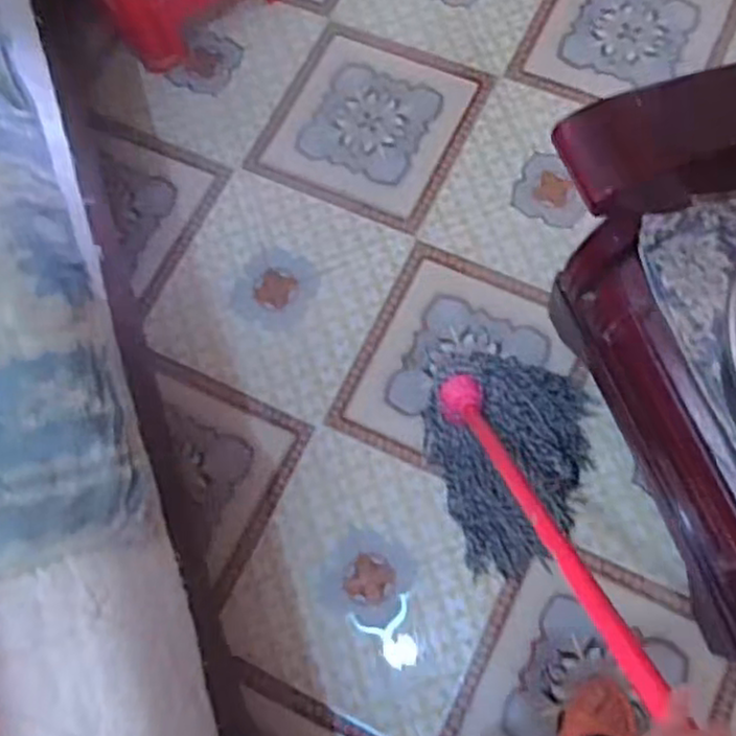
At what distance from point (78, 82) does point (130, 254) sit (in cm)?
39.3

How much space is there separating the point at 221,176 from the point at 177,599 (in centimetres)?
94.3

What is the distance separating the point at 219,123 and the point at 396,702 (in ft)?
3.944

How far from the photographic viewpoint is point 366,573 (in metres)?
1.250

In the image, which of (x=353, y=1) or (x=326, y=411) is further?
(x=353, y=1)

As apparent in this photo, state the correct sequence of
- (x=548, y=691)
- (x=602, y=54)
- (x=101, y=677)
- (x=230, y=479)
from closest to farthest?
(x=101, y=677) → (x=548, y=691) → (x=230, y=479) → (x=602, y=54)

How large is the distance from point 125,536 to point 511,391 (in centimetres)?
67.2

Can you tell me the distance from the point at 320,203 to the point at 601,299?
0.635 metres

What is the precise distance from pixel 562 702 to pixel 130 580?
72.2 cm

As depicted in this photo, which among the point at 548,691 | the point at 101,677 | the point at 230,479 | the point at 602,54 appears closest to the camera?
the point at 101,677

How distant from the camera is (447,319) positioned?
1372 mm

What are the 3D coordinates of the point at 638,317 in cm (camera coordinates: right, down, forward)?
(40.2, -7.5, 103.9)

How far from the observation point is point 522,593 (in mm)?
1213

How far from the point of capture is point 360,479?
1.292 metres

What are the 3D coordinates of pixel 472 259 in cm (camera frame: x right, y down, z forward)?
(20.8, -21.1, 140.4)

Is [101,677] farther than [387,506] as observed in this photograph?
No

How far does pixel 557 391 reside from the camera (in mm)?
1267

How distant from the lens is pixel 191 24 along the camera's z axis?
1.633 metres

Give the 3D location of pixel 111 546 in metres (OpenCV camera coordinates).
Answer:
(-0.278, 0.196, 0.829)

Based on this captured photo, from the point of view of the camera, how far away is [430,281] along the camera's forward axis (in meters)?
1.396

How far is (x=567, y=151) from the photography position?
0.903m

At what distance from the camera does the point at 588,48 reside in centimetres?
151.0

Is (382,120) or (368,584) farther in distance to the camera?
(382,120)
